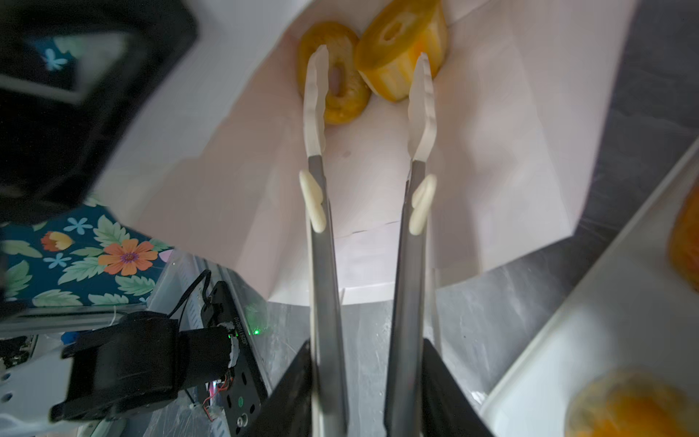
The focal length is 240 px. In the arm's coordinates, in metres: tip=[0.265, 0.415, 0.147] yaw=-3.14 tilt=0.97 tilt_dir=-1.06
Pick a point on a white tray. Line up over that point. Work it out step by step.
White tray: at (627, 317)
Spot straight below the gripper: (362, 351)
Offset right in the picture ≈ 0.100 m
Offset up in the picture ≈ 0.008 m
Picture right, in the arm's axes = (cos(yaw), sin(yaw)) = (cos(-3.14), sin(-3.14)) = (-1.000, -0.002)
Picture up, in the arm's axes = (-sin(yaw), cos(yaw)) = (0.002, -1.000)
Move = offset right × picture right + offset up × picture up = 0.100 × (-1.000, -0.002) + 0.008 × (0.002, -1.000) = (-0.100, -0.008) m
New position = tip + move = (0.265, 0.415) + (-0.100, -0.008) = (0.165, 0.407) m
Distance to move = √((-0.100)² + (-0.008)²) = 0.100 m
Lined up to begin with (within 0.02 m)? 0.100 ≥ 0.02, so no
